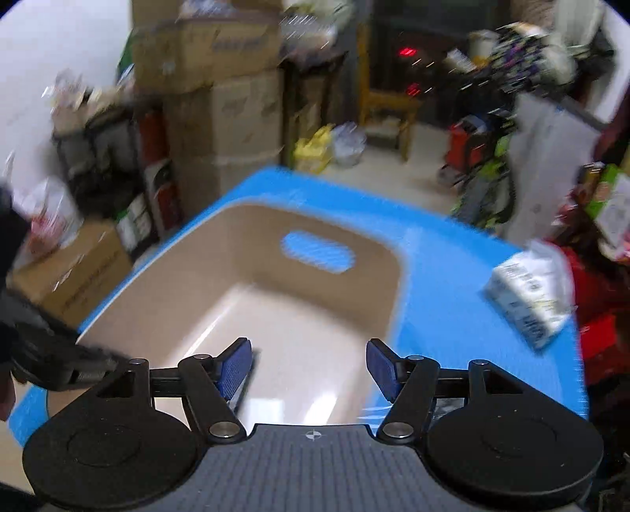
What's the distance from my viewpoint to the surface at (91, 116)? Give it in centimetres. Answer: It's about 59.3 centimetres away.
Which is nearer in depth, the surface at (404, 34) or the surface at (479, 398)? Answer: That's the surface at (479, 398).
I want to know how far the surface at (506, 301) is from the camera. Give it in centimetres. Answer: Around 36.1 centimetres.
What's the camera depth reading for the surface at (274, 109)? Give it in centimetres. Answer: That's 101.4 centimetres.
